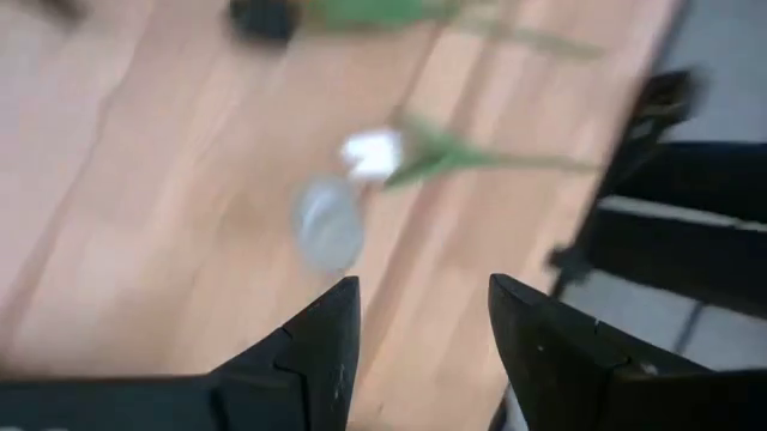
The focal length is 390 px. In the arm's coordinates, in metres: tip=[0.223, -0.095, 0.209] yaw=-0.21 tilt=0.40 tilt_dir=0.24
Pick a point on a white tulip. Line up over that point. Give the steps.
White tulip: at (374, 152)
Spot straight below the gripper: (304, 198)
Error right in the picture ~ 0.059 m
Error up in the picture ~ 0.036 m
Picture right, in the arm's axes = (cos(yaw), sin(yaw)) = (cos(-0.21), sin(-0.21)) = (0.978, -0.208)
Picture up, in the arm's axes = (-sin(yaw), cos(yaw)) = (0.208, 0.978)
Move = error right * picture right + error up * picture up = 0.059 * (0.978, -0.208) + 0.036 * (0.208, 0.978) = (0.065, 0.023) m
Goal = tip + move = (0.223, -0.095) + (0.065, 0.023) = (0.288, -0.072) m
Distance to move = sqrt(0.065**2 + 0.023**2) = 0.069 m
Lined up before moving (within 0.02 m)? 0.069 >= 0.02, so no
